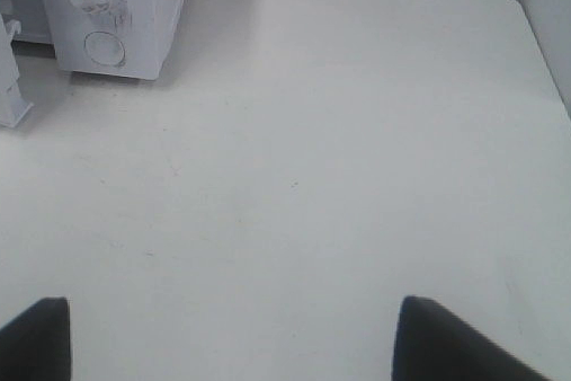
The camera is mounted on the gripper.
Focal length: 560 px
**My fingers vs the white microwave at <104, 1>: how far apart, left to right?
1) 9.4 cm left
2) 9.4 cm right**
1)

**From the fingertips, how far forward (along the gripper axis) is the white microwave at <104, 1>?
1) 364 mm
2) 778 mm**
1)

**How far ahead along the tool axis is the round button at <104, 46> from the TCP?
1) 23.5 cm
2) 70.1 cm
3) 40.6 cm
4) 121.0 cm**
3)

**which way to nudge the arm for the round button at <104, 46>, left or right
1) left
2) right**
1)

